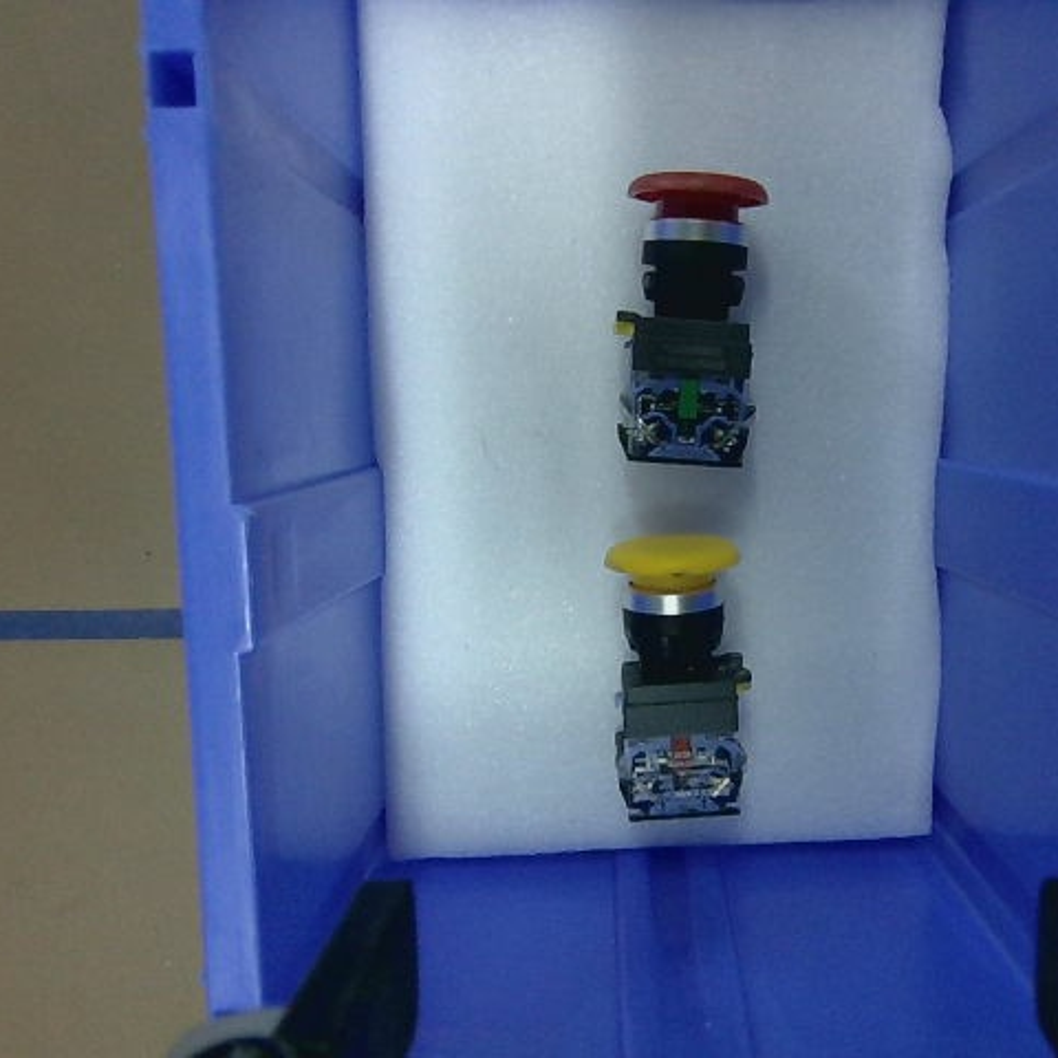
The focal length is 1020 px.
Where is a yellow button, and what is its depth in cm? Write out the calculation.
Location: (682, 563)
Endpoints: (605, 563), (737, 563)
Apparent size = 737 - 605 = 132 px
Actual size ≈ 3.7 cm
Depth = focal length × actual size / apparent size = 1020 × 3.7 / 132 = 28.6 cm
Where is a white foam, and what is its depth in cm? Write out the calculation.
Location: (514, 115)
Endpoints: (377, 429), (939, 413)
Apparent size = √((939 - 377)² + (429 - 413)²) = 562 px
Actual size ≈ 16.8 cm
Depth = focal length × actual size / apparent size = 1020 × 16.8 / 562 = 30.5 cm
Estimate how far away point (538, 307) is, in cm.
30.0
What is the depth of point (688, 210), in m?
0.271
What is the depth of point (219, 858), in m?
0.206
